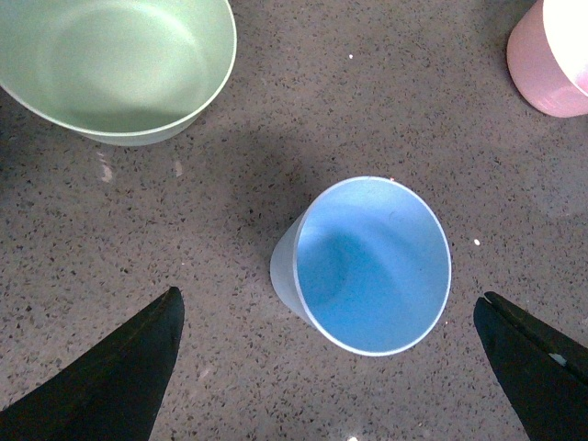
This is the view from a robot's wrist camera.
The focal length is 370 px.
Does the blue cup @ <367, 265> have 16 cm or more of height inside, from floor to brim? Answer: No.
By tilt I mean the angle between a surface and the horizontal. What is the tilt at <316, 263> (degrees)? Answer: 7
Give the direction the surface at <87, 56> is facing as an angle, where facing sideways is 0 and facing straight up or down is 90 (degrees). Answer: 79
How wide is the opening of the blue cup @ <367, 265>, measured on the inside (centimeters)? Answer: 7
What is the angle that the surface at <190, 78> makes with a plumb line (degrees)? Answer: 55
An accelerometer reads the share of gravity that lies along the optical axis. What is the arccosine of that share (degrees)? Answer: 22
